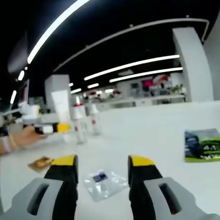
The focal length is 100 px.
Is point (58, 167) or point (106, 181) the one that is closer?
point (58, 167)

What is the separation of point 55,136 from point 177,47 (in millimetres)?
3323

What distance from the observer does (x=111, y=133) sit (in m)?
0.384

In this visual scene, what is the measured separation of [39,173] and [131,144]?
24.1 centimetres

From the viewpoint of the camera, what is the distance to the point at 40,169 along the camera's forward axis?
0.552 ft

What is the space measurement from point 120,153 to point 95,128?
7.10 inches

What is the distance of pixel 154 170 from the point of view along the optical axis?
72 millimetres

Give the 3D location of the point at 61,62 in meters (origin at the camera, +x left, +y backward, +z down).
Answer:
(1.941, -3.562, -1.972)

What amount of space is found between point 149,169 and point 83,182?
0.123 metres

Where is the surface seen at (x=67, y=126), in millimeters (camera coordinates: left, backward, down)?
(144, -331, 57)

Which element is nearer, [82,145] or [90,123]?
[82,145]

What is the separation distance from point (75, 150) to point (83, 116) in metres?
0.113

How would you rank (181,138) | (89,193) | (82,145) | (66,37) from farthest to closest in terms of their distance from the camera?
(66,37), (82,145), (181,138), (89,193)

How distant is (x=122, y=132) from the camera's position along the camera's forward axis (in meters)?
0.380

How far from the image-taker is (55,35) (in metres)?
2.087

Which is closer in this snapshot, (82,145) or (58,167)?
(58,167)

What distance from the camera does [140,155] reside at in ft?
0.666

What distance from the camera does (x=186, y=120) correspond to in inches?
13.45

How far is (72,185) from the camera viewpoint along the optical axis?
59 mm

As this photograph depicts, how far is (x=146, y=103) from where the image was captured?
231.6cm

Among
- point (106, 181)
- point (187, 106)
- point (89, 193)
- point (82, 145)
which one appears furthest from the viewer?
point (187, 106)

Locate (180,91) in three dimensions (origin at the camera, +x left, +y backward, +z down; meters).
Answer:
(-3.310, -3.953, -0.878)

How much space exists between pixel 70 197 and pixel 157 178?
6.6cm
